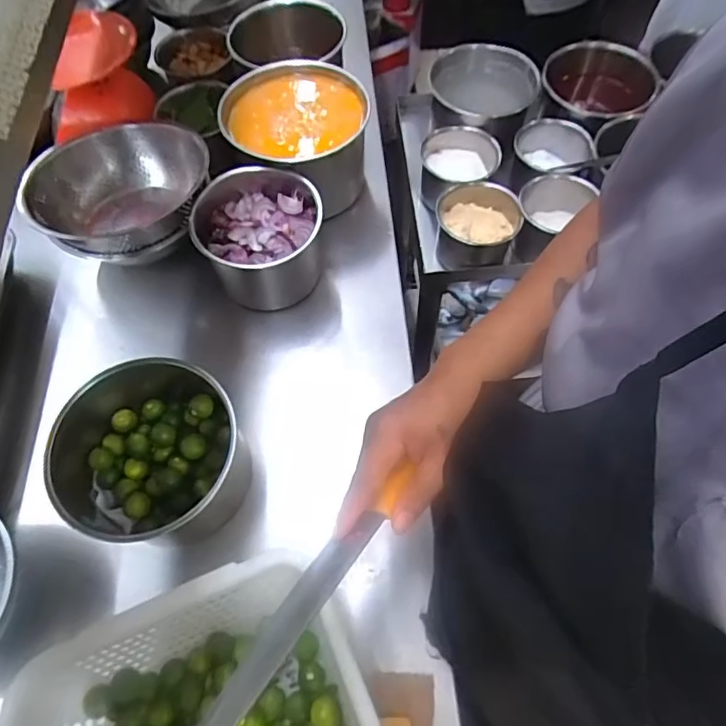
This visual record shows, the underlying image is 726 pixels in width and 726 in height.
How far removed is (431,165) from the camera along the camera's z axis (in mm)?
879

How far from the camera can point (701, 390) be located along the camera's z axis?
236 millimetres

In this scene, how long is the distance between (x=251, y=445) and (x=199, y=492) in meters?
0.08

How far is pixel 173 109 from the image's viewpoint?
75.4cm

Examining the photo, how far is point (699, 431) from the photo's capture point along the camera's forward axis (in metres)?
0.23

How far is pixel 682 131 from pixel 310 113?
549mm

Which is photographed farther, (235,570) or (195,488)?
(195,488)

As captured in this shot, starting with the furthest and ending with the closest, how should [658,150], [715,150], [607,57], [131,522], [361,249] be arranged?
1. [607,57]
2. [361,249]
3. [131,522]
4. [658,150]
5. [715,150]

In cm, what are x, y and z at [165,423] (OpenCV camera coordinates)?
(-21.4, 6.5, 56.9)

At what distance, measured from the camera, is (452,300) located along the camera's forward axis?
131.9 centimetres

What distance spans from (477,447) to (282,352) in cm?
38.9

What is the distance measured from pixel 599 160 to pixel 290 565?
68.6cm

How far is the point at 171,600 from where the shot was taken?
1.431 feet

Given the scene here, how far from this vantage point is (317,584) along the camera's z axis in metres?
0.34

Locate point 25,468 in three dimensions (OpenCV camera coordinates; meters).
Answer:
(-0.395, 0.124, 0.615)

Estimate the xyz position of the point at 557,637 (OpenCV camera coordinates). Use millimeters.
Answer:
(98, 139, 265)

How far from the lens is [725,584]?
0.726 ft

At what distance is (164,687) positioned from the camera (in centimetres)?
47.2

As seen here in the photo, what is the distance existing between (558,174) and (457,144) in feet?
0.57

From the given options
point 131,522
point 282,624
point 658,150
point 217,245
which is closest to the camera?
point 658,150

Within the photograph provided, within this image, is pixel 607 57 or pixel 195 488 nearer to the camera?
pixel 195 488

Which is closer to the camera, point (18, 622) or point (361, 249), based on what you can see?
point (18, 622)

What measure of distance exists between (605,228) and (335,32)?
0.73 meters
